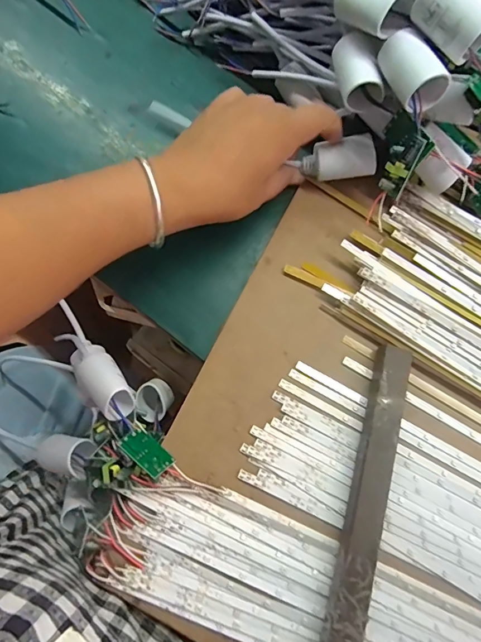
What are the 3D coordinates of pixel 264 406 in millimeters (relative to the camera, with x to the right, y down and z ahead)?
(17, 59, 289)

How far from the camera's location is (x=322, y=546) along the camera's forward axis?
0.27 metres

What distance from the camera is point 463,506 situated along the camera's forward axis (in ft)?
0.92

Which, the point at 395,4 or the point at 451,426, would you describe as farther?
the point at 451,426

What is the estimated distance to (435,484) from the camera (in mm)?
283

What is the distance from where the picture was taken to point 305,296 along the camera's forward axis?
0.31 m

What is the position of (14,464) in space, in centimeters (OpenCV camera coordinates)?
(-21.7, 13.7, 39.7)

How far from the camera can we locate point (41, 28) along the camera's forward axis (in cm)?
36.4

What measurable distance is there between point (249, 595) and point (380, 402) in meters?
0.15

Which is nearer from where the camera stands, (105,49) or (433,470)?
(433,470)

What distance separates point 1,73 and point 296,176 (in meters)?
0.26

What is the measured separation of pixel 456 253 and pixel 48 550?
0.34 m

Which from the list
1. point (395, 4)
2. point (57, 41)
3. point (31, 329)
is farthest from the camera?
point (31, 329)

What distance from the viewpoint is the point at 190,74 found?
35.9cm

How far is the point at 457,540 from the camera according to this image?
0.27 metres

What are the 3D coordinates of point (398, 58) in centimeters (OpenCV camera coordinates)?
(9.7, -16.1, 25.4)

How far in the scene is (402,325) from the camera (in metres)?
0.29

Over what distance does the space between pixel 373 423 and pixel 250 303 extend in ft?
0.39

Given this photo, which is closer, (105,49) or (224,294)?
(224,294)

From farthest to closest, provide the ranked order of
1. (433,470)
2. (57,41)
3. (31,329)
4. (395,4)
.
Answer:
(31,329), (57,41), (433,470), (395,4)

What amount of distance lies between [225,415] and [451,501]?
164 mm

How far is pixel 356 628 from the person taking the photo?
0.24 m

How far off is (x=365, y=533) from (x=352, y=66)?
0.30 meters
